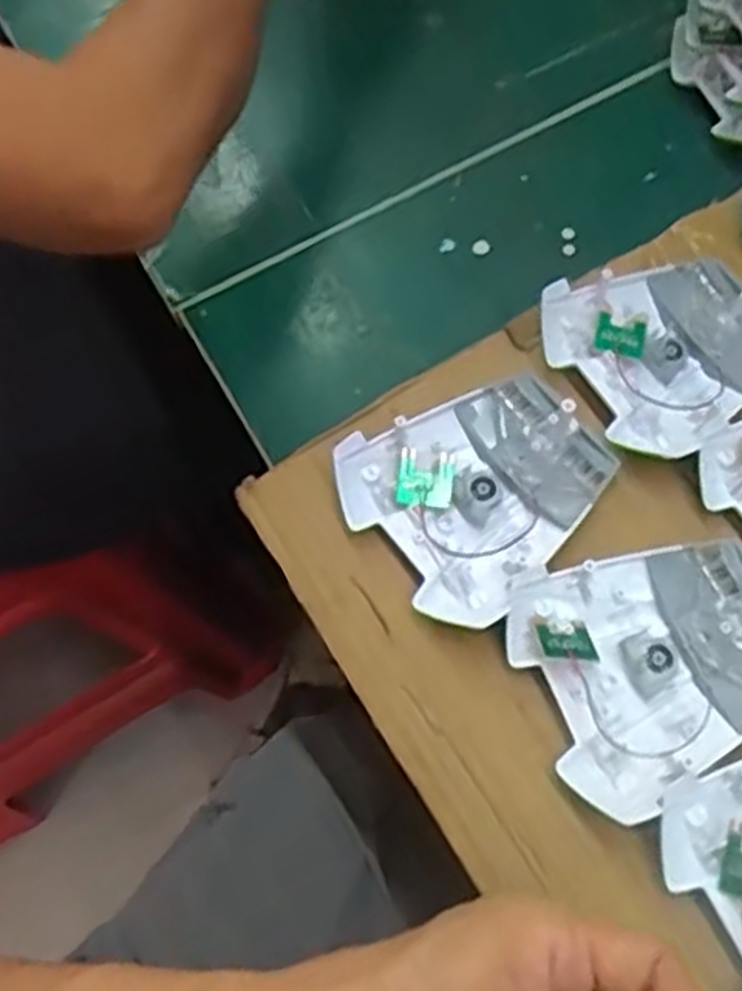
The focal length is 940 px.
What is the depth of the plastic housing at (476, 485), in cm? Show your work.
Endpoints: (412, 604), (605, 440)
Real size: about 11.3 cm
Size in pixels = sqrt((605 - 412)^2 + (604 - 440)^2) = 253 px
Depth = focal length * real size / size in pixels = 940 * 11.3 / 253 = 42.0 cm
